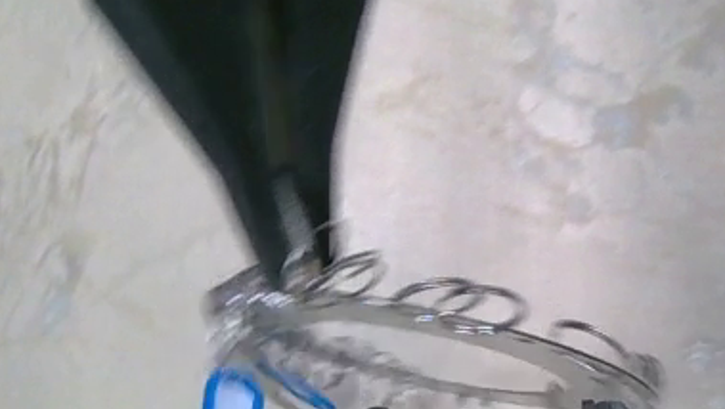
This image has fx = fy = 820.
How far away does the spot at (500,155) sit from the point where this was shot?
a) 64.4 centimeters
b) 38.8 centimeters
b

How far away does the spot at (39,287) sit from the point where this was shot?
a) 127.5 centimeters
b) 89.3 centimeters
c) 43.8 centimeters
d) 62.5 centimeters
c

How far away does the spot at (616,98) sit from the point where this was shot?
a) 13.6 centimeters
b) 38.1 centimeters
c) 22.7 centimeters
b

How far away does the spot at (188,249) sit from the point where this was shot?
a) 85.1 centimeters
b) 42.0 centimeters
b

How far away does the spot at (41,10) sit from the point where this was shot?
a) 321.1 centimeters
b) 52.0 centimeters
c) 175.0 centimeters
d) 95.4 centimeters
b

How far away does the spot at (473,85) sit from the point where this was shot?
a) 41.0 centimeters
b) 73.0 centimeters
a

